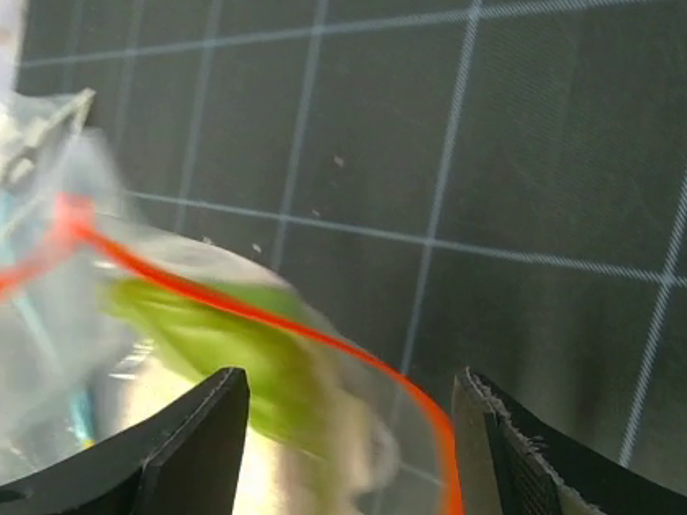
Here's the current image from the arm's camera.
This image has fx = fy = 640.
- Is it a move to the right to line the TCP up with the zipper near column 444, row 489? Reply YES or NO.
- YES
- gripper pushed 2 centimetres where it points... still short of the zipper near column 444, row 489? Reply YES or NO.
- YES
